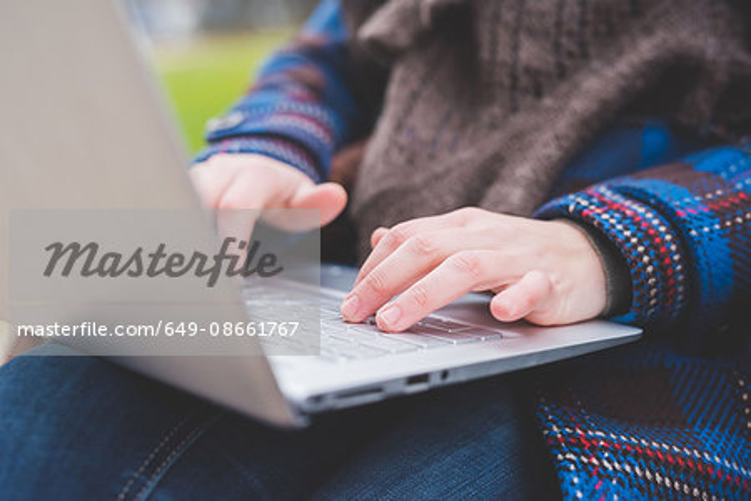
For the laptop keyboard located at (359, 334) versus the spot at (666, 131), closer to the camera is the laptop keyboard located at (359, 334).
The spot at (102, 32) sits 54.4 cm from the camera.
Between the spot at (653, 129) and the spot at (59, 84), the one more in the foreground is the spot at (59, 84).
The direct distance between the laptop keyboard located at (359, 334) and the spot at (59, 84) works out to 26.4 cm.
